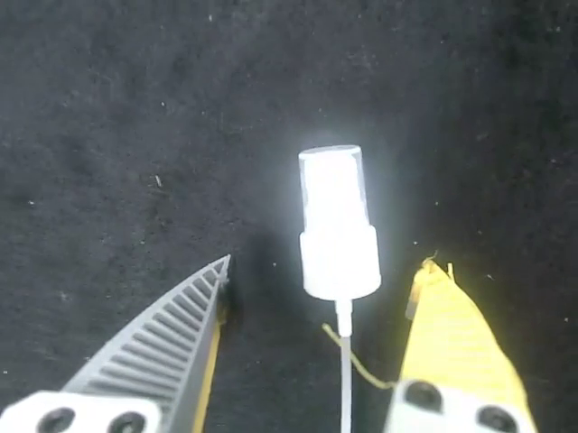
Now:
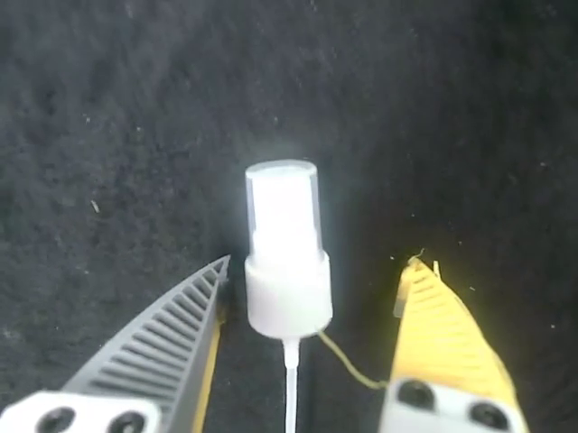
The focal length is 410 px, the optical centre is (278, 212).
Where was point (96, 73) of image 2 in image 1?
[174, 63]
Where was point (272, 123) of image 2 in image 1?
[317, 113]
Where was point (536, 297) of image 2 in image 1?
[550, 290]
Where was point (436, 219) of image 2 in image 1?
[458, 208]
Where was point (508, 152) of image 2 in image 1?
[523, 149]
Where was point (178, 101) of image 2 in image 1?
[239, 90]
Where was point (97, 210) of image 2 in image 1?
[159, 184]
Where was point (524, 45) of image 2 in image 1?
[535, 57]
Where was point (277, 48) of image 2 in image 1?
[327, 49]
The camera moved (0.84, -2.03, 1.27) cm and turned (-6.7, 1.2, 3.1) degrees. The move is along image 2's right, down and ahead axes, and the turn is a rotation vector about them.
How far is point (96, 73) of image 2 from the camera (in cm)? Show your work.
Same point in image 1: (174, 63)
Lens distortion: small
Without the rotation = (174, 63) rotated by (6.7, -1.2, -3.1) degrees = (150, 12)
Parallax in y = 12 - 73 = -61 px
Pixels from centre = 12 - 212 = -200 px
Depth = (focal length * move down - pixels from centre * move ahead) / parallax = (410 * (-2.03) - (-200) * 1.27) / (-61) = (-832.3 - (-254)) / (-61) = -578.3 / (-61) = 9.5 cm
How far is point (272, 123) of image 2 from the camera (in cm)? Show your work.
Same point in image 1: (317, 113)
Lens distortion: small
Without the rotation = (317, 113) rotated by (6.7, -1.2, -3.1) degrees = (303, 59)
Parallax in y = 59 - 123 = -64 px
Pixels from centre = 59 - 212 = -153 px
Depth = (focal length * move down - pixels from centre * move ahead) / parallax = (410 * (-2.03) - (-153) * 1.27) / (-64) = (-832.3 - (-194.31)) / (-64) = -637.99 / (-64) = 10.0 cm
